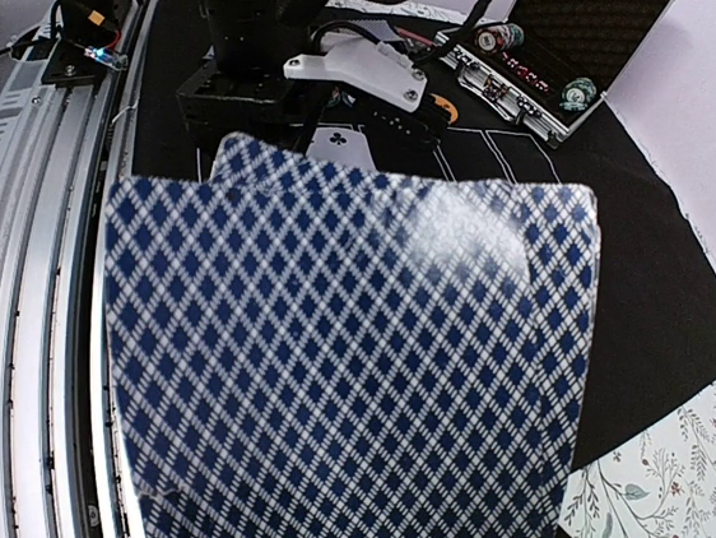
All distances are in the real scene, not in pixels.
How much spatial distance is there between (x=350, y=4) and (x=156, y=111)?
0.366 meters

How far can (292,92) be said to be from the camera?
0.208 metres

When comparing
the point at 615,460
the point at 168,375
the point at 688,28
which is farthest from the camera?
the point at 688,28

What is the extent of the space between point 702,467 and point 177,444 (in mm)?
477

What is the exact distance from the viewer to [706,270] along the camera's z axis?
0.458 meters

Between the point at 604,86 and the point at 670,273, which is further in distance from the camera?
the point at 604,86

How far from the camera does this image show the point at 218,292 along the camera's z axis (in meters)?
0.050

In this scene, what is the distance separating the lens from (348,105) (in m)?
0.416

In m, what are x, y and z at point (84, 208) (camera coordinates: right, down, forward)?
(-0.215, -0.046, 0.292)

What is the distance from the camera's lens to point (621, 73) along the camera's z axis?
1.685 feet

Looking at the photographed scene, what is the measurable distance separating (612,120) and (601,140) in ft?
0.322

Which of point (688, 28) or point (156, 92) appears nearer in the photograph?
point (156, 92)

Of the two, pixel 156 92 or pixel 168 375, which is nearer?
pixel 168 375

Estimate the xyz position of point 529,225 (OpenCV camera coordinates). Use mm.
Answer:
(25, -6, 60)

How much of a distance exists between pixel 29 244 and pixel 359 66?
26.4 centimetres

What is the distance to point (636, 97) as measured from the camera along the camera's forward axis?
1.910 ft

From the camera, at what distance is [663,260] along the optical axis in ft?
1.424

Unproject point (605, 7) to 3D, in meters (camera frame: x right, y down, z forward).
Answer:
(0.352, -0.372, 0.469)

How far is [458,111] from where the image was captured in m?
0.460

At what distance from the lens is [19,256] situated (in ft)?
0.825

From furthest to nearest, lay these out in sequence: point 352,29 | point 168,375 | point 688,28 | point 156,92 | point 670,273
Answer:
point 688,28, point 670,273, point 156,92, point 352,29, point 168,375

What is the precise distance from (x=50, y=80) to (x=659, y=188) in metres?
0.774

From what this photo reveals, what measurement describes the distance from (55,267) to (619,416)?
46.2cm
